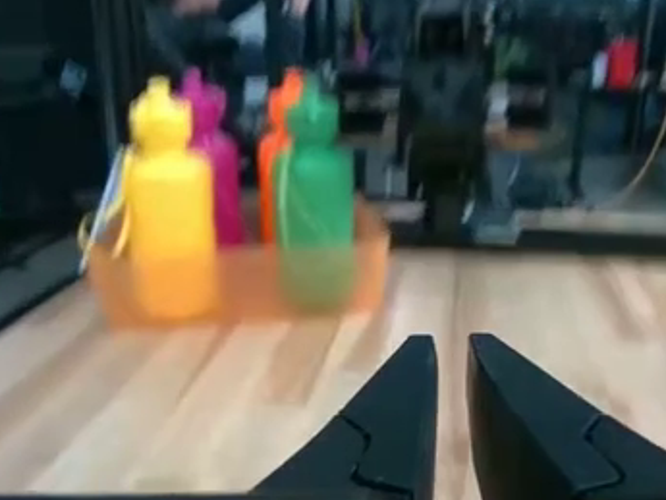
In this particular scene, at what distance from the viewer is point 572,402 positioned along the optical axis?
2.94 inches

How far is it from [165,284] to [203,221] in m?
0.06

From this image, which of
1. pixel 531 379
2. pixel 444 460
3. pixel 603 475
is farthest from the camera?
pixel 444 460

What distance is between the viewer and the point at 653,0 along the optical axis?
361.7 centimetres

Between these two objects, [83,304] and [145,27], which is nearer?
[83,304]

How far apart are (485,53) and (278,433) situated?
0.36 m

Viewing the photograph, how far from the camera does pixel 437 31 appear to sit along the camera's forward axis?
537 millimetres

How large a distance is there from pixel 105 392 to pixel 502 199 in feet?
1.79

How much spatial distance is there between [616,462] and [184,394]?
0.43 meters

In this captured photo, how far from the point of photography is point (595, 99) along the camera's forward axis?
3.75m

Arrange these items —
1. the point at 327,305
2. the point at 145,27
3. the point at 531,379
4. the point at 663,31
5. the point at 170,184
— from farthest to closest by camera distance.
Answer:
the point at 663,31
the point at 145,27
the point at 327,305
the point at 170,184
the point at 531,379

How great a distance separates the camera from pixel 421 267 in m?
0.69

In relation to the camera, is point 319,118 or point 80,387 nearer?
point 80,387

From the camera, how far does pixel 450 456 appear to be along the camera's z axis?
376 millimetres

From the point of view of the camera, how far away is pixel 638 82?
11.996 feet

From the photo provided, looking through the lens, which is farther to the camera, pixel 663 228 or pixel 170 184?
pixel 663 228

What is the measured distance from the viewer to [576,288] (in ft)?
2.03

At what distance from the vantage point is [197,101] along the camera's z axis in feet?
1.93

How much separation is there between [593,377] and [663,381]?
0.05 m

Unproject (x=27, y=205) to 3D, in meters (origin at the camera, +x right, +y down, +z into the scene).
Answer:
(-0.384, -0.056, 0.842)

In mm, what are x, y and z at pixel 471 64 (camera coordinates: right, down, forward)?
(120, -158, 529)

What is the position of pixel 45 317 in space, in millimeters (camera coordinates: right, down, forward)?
(-251, 60, 582)

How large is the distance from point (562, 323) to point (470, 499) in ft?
0.82
